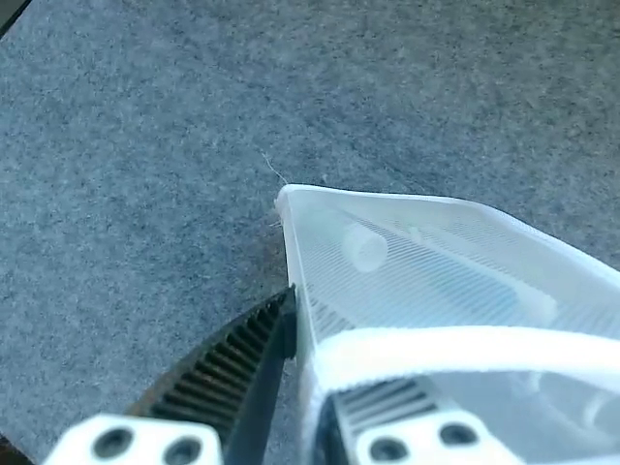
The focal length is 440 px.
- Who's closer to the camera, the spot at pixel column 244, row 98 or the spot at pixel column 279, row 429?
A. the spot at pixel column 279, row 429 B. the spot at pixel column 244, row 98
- A.
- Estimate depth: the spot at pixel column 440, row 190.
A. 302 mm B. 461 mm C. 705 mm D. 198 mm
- A.
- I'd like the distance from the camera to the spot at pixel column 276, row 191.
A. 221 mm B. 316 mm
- B.
